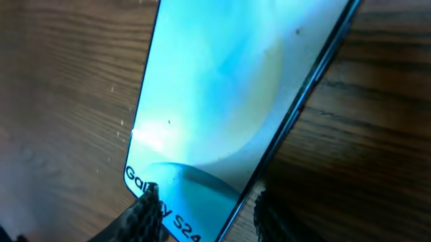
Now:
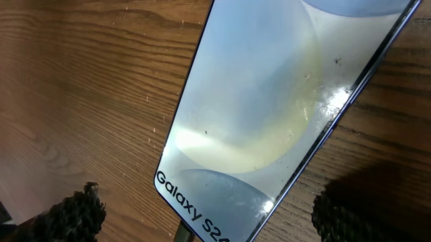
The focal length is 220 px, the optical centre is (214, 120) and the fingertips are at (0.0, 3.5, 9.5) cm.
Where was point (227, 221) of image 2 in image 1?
[197, 216]
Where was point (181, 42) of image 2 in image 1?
[140, 24]
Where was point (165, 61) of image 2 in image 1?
[126, 46]
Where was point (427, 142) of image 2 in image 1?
[401, 120]
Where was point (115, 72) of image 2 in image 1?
[79, 62]
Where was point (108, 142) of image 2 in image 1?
[79, 138]
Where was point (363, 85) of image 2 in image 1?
[328, 59]
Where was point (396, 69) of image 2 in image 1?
[367, 39]
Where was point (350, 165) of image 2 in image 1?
[320, 151]
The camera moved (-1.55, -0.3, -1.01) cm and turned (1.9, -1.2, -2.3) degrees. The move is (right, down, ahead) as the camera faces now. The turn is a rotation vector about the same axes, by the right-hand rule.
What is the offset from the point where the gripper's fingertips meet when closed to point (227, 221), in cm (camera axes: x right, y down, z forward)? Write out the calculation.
Same point in image 1: (197, 216)
Lens distortion: small
Corrected for the turn = (197, 216) rotated by (-1.9, 1.2, 2.3) degrees = (197, 224)
Shift in x = 197 - 227 = -30 px
Pixels from centre = 197 - 214 = -17 px
Depth = (focal length * move right - pixels from centre * move ahead) / shift = (220 * (-1.55) - (-17) * (-1.01)) / (-30) = (-341 - 17.17) / (-30) = -358.17 / (-30) = 11.9 cm
Right of the camera = (x - centre x) * depth / focal length = (227 - 214) * 11.9 / 220 = 0.7 cm
Down from the camera = (y - centre y) * depth / focal length = (221 - 120) * 11.9 / 220 = 5.5 cm
Offset = (right, down, depth) - fingertips = (0.7, 5.5, 11.9) - (0.0, 3.5, 9.5) = (0.7, 2.0, 2.4) cm
Would the fingertips close on that exact spot? no
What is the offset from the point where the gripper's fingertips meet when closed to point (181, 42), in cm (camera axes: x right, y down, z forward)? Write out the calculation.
Same point in image 1: (140, 24)
Lens distortion: small
Corrected for the turn = (140, 24) rotated by (-1.9, 1.2, 2.3) degrees = (150, 30)
Shift in x = 150 - 181 = -31 px
Pixels from centre = 150 - 214 = -64 px
Depth = (focal length * move right - pixels from centre * move ahead) / shift = (220 * (-1.55) - (-64) * (-1.01)) / (-31) = (-341 - 64.64) / (-31) = -405.64 / (-31) = 13.1 cm
Right of the camera = (x - centre x) * depth / focal length = (181 - 214) * 13.1 / 220 = -2.0 cm
Down from the camera = (y - centre y) * depth / focal length = (42 - 120) * 13.1 / 220 = -4.6 cm
Offset = (right, down, depth) - fingertips = (-2.0, -4.6, 13.1) - (0.0, 3.5, 9.5) = (-2.0, -8.1, 3.6) cm
Would the fingertips close on that exact spot? no
